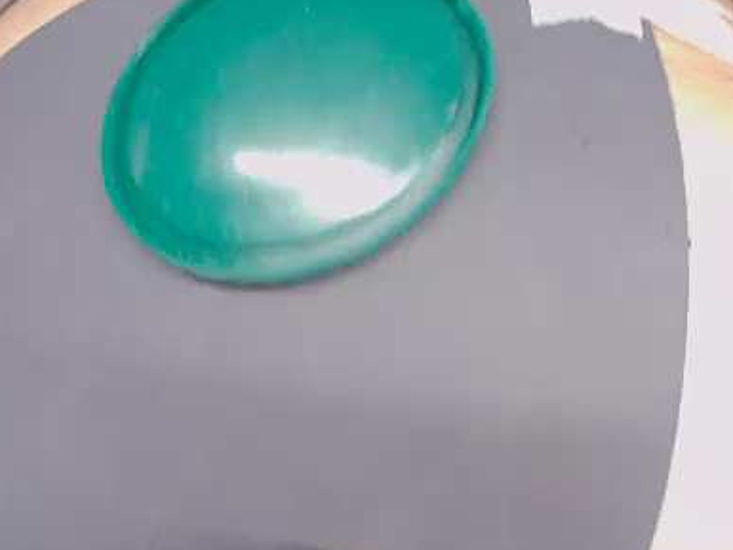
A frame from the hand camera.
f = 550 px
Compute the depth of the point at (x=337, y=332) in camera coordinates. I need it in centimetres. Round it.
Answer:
10 centimetres.
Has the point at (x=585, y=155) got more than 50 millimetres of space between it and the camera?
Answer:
Yes.
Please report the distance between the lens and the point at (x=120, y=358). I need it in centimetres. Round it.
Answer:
10 centimetres.
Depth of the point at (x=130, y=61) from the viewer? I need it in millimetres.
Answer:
106 millimetres.
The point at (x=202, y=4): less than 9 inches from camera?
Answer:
Yes.
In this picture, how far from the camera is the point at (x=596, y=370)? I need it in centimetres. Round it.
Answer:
9 centimetres.
